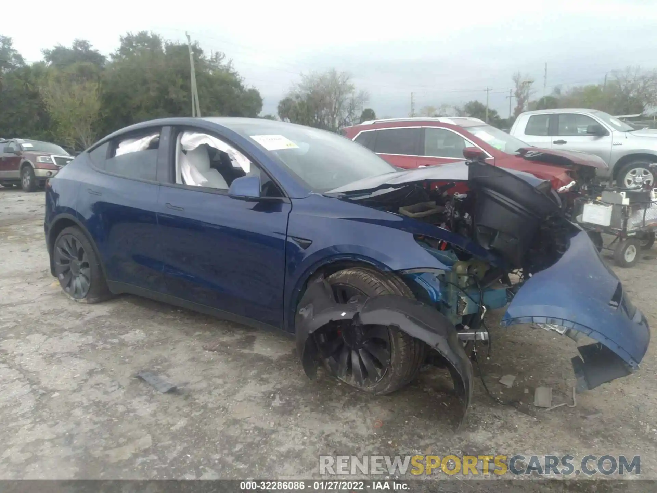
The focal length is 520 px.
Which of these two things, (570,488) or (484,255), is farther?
(484,255)

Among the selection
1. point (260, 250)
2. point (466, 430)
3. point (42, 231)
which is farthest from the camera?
point (42, 231)

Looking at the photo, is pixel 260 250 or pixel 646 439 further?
pixel 260 250

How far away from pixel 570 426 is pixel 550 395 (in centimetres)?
26

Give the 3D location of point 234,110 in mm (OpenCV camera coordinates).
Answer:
(-7710, -11137, 42312)

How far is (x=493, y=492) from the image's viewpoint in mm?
2234

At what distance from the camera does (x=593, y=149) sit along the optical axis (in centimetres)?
984

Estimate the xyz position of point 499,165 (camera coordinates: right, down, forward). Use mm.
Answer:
(2369, -1117, 7145)

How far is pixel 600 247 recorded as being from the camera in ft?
19.4

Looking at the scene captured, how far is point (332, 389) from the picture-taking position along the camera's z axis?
10.1ft

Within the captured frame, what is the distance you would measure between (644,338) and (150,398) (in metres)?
2.66

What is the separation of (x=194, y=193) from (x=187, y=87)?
127ft

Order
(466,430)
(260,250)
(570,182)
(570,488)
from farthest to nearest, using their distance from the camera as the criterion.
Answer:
(570,182), (260,250), (466,430), (570,488)

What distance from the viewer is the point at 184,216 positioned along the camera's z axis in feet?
11.8

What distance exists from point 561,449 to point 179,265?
8.60ft

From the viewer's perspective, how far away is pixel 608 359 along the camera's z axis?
8.23 ft

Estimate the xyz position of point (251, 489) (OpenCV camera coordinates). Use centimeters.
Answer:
(-34, 108, 228)

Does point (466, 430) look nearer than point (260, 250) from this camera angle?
Yes

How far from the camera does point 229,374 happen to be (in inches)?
130

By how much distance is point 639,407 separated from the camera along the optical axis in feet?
9.40

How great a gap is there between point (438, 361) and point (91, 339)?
8.47ft

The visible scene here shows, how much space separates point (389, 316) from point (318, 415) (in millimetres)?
708

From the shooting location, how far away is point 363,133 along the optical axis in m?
8.70
